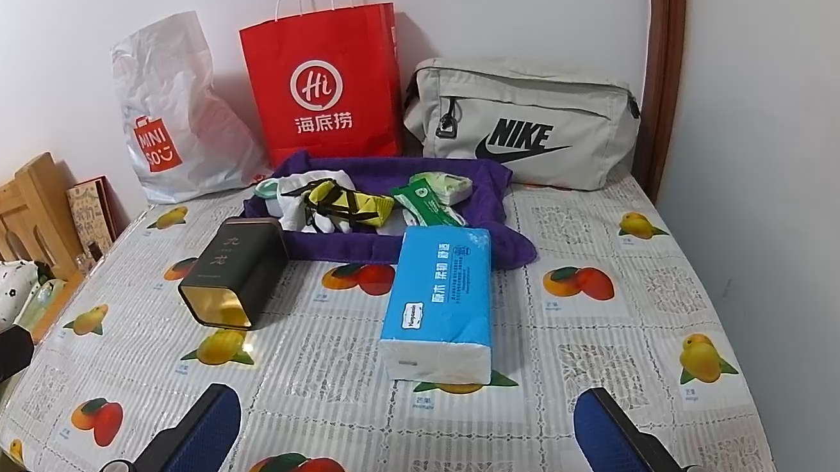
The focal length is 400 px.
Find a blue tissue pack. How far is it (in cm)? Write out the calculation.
Location: (437, 330)
Endpoints: (387, 304), (489, 304)
Size in pixels = 489 - 387 = 102 px
Real size: about 8.4 cm
Distance from the camera = focal length * real size / size in pixels = 400 * 8.4 / 102 = 32.9 cm
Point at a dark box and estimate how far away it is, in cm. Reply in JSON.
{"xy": [227, 289], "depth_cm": 35.2}
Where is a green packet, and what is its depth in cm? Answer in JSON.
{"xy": [416, 196], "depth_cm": 51.3}
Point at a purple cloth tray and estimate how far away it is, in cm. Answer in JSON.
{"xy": [376, 176], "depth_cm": 60.2}
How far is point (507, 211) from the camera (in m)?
0.520
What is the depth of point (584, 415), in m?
0.103
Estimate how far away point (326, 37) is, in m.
0.501
